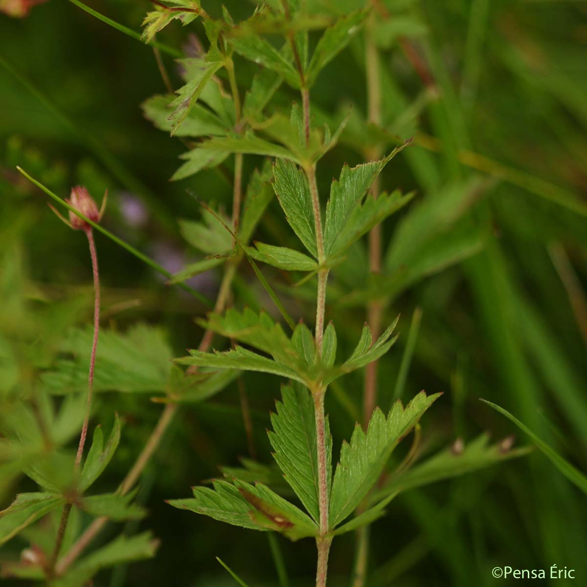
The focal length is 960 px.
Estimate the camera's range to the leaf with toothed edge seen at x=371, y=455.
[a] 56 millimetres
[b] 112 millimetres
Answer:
b
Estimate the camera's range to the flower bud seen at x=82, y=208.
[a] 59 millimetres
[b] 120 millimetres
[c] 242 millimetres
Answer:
b
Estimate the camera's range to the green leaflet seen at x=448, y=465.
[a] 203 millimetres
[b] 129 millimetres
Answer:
b
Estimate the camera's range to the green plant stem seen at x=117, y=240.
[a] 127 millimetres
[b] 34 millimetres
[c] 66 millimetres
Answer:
a
